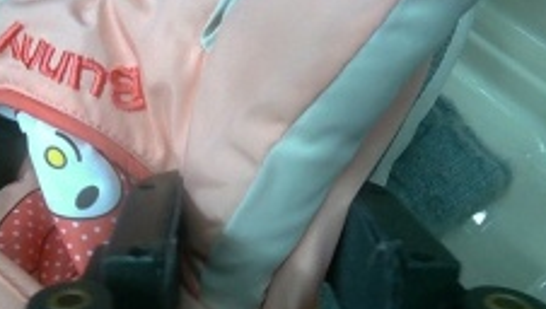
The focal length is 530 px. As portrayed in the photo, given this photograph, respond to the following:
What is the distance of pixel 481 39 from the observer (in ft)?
0.640

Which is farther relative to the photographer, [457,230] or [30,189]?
[457,230]

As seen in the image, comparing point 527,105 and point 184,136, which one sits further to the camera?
point 527,105

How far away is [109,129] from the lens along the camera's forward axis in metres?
0.087

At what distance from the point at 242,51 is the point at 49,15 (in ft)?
0.122

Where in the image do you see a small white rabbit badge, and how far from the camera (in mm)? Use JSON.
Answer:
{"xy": [68, 172], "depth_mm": 87}

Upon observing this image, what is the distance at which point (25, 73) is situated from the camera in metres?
0.086

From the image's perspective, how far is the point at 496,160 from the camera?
0.575 ft

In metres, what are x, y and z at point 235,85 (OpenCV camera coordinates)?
(-0.006, -0.010, 0.075)

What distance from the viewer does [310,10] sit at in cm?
6.9

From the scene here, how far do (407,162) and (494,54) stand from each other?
2.13 inches

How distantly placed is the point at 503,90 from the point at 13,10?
15.6 centimetres

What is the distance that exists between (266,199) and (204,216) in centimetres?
1.2

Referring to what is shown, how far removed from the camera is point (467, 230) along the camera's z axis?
172 mm

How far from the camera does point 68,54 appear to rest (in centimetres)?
8.6

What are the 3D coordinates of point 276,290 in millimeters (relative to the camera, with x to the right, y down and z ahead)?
(0, 22, 85)

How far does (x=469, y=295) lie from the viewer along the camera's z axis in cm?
7.1
